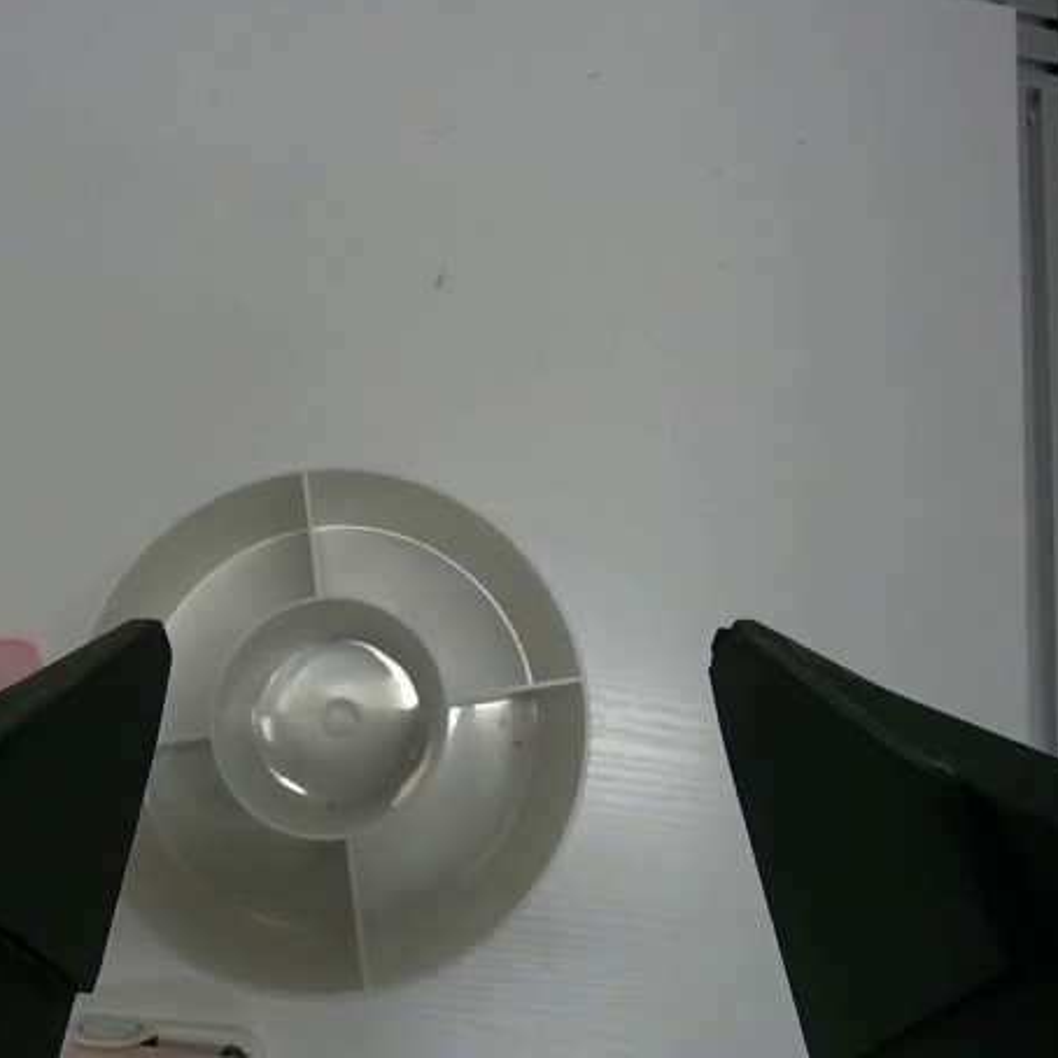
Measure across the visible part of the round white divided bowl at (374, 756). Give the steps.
Physical size ≈ 14.3 cm
Opposite edges: (322, 472), (376, 987)
Size in pixels = √((376 − 322)² + (987 − 472)²) = 518 px
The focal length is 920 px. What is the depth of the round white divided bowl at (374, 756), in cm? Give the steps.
Distance = focal length × physical size ÷ size in pixels = 920 × 14.3 ÷ 518 = 25.4 cm
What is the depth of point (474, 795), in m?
0.271
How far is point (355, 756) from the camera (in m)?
0.241
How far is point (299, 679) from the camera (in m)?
0.241
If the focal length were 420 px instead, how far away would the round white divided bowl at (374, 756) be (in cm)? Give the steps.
Distance = focal length × physical size ÷ size in pixels = 420 × 14.3 ÷ 518 = 11.6 cm
